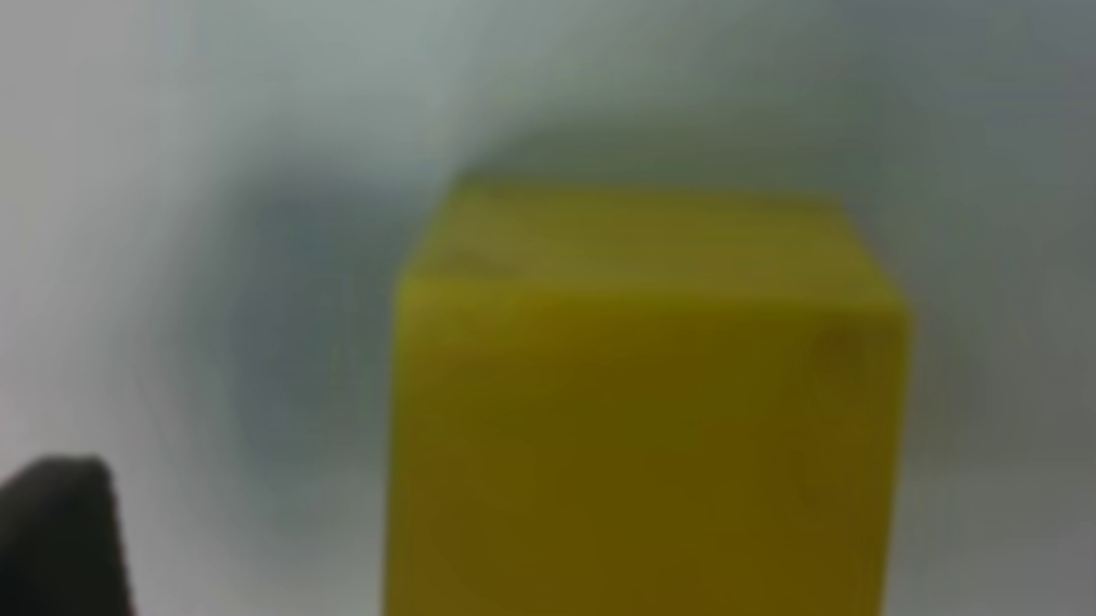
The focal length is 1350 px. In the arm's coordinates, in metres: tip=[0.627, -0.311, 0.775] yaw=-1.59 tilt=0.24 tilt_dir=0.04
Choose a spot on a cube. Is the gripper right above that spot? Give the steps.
Cube: pixel (644, 444)
Spot straight below the gripper: (603, 518)
Offset right in the picture ≈ 0.003 m
Offset up in the picture ≈ 0.009 m
Picture right, in the arm's axes = (cos(yaw), sin(yaw)) = (cos(-1.59), sin(-1.59)) = (-0.019, -1.000)
Picture up, in the arm's axes = (-sin(yaw), cos(yaw)) = (1.000, -0.019)
Move = offset right · picture right + offset up · picture up = 0.003 · (-0.019, -1.000) + 0.009 · (1.000, -0.019) = (0.009, -0.003) m
New position = tip + move = (0.627, -0.311) + (0.009, -0.003) = (0.636, -0.314) m
Distance to move = √(0.009² + (-0.003)²) = 0.009 m
Lined up (within 0.02 m)? 0.009 < 0.02, so yes
